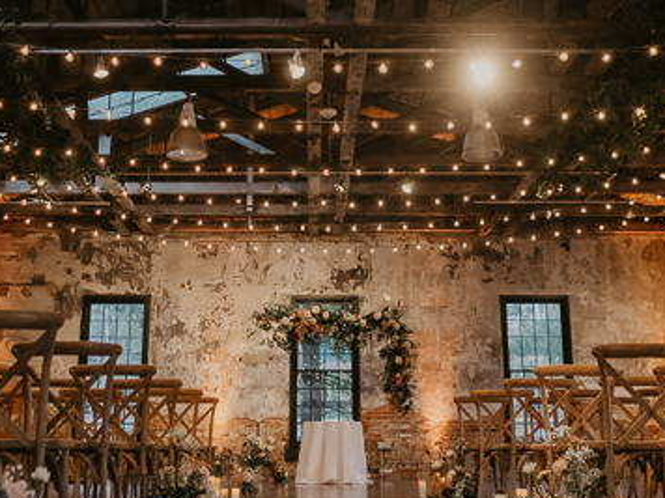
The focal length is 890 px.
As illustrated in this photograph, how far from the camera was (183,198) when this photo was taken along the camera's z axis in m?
12.4

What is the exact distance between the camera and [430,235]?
46.3ft

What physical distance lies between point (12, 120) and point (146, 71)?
1.37 meters

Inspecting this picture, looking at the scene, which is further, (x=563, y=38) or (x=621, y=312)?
(x=621, y=312)

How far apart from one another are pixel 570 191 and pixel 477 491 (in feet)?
18.0

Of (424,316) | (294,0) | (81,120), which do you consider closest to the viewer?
(294,0)

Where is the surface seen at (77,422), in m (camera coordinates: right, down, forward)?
(-1.65, 1.12, 5.84)

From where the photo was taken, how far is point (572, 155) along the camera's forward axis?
338 inches

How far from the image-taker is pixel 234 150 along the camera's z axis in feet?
36.7

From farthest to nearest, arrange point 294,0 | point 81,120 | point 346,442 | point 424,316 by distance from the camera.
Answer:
point 424,316
point 346,442
point 81,120
point 294,0

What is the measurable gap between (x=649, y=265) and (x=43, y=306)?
31.0 feet

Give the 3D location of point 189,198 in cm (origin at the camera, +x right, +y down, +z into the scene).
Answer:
(-199, -71, 1242)

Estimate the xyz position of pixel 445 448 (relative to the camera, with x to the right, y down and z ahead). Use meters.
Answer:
(1.68, 2.95, 13.28)

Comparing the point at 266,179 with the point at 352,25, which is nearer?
the point at 352,25

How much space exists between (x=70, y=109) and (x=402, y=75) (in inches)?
133

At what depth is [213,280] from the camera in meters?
13.9

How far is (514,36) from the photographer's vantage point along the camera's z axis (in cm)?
668

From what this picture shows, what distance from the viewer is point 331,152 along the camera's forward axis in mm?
10720

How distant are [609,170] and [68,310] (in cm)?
858

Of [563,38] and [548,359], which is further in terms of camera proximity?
[548,359]

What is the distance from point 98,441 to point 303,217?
8.72 meters

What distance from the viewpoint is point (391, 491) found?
990 centimetres

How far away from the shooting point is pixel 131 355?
45.5ft
